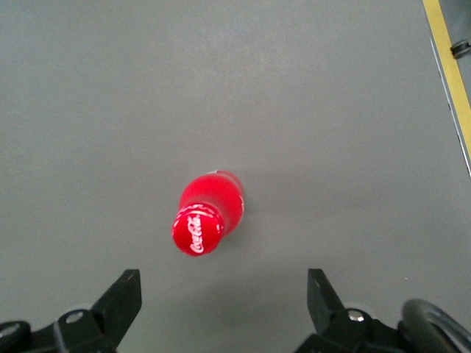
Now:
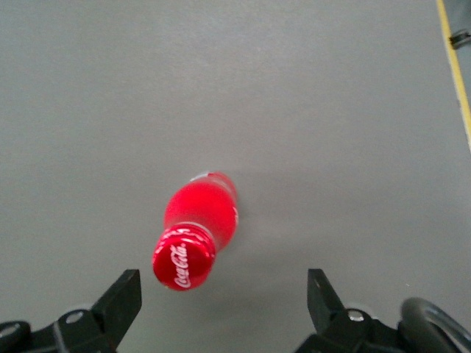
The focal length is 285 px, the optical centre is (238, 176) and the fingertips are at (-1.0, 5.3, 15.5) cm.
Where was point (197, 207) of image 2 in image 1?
[208, 192]
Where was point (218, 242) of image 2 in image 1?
[226, 221]
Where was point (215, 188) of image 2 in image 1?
[223, 179]
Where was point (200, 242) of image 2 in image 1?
[212, 215]
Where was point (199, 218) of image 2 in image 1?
[210, 200]
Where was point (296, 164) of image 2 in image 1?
[298, 163]
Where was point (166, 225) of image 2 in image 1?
[182, 206]
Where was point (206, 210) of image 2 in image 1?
[216, 195]
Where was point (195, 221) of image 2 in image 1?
[207, 201]
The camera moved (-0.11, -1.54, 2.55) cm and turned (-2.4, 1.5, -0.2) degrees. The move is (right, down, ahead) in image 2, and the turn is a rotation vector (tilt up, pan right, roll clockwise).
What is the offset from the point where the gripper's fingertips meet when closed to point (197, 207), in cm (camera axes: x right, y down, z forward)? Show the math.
Match in image 1: (208, 192)
Lens distortion: small
Without the rotation = (208, 192) rotated by (2.4, -1.5, 0.2) degrees = (200, 180)
Parallax in y = 180 - 207 = -27 px
Pixels from centre = 180 - 176 = 4 px
Depth = (focal length · move down - pixels from centre · move ahead) / parallax = (285 · (-1.54) - 4 · 2.55) / (-27) = (-438.9 - 10.2) / (-27) = -449.1 / (-27) = 16.6 cm
Right of the camera = (x - centre x) · depth / focal length = (197 - 238) · 16.6 / 285 = -2.4 cm
Down from the camera = (y - centre y) · depth / focal length = (207 - 176) · 16.6 / 285 = 1.8 cm
Offset = (right, down, depth) - fingertips = (-2.4, 1.8, 16.6) - (-1.0, 5.3, 15.5) = (-1.4, -3.5, 1.1) cm
If I closed now, would that point be between the fingertips? no
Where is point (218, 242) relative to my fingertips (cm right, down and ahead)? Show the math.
Match in image 1: (226, 221)
Lens distortion: small
Without the rotation = (226, 221) rotated by (2.4, -1.5, 0.2) degrees = (218, 209)
Parallax in y = 209 - 242 = -33 px
Pixels from centre = 209 - 176 = 33 px
Depth = (focal length · move down - pixels from centre · move ahead) / parallax = (285 · (-1.54) - 33 · 2.55) / (-33) = (-438.9 - 84.15) / (-33) = -523.05 / (-33) = 15.8 cm
Right of the camera = (x - centre x) · depth / focal length = (218 - 238) · 15.8 / 285 = -1.1 cm
Down from the camera = (y - centre y) · depth / focal length = (242 - 176) · 15.8 / 285 = 3.7 cm
Offset = (right, down, depth) - fingertips = (-1.1, 3.7, 15.8) - (-1.0, 5.3, 15.5) = (-0.1, -1.6, 0.3) cm
If I closed now, would that point be between the fingertips? maybe
